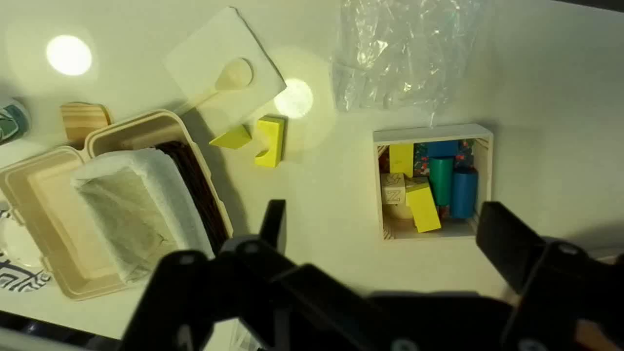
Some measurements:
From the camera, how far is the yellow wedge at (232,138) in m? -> 0.469
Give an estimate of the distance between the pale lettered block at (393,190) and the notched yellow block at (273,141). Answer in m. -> 0.166
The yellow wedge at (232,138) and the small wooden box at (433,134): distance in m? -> 0.252
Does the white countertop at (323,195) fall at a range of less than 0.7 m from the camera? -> yep
